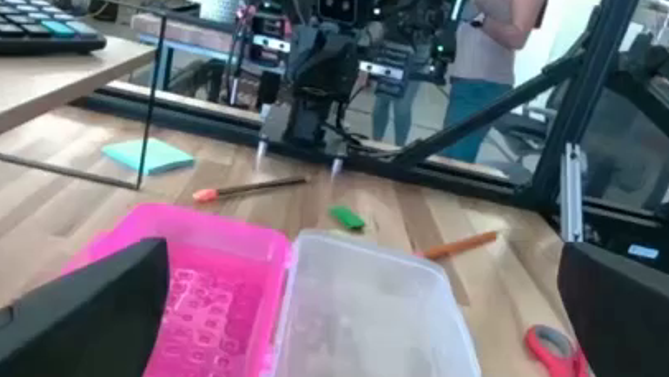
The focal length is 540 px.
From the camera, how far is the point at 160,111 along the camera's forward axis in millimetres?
739

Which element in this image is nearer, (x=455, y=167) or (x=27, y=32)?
(x=27, y=32)

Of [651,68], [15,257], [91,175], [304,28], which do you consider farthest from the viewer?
[651,68]

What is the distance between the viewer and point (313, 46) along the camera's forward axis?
2.095ft

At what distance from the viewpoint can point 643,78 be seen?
2.423 ft

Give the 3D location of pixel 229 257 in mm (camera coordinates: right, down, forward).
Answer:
(-89, 58, 453)

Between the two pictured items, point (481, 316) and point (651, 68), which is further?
point (651, 68)

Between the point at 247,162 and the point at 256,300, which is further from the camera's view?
the point at 247,162

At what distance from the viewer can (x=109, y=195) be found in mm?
513

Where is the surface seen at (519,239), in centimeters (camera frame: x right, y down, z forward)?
(22.9, 6.3, 66.2)

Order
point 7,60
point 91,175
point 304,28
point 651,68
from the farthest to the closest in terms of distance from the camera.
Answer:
point 651,68, point 304,28, point 91,175, point 7,60

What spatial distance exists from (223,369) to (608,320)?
0.28 m

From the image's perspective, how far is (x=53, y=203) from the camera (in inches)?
18.53

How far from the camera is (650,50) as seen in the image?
740mm

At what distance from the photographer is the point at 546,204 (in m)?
0.77

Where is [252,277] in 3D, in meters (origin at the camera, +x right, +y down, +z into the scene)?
(-0.066, 0.072, 0.436)

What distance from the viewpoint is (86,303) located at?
2.95 inches

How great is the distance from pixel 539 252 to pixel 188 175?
1.378 feet

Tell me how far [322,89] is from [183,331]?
0.41 m

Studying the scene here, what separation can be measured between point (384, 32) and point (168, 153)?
0.953 feet

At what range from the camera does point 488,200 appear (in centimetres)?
77.3

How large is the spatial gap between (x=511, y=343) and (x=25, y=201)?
0.43 meters

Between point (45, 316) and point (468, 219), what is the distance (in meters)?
0.65
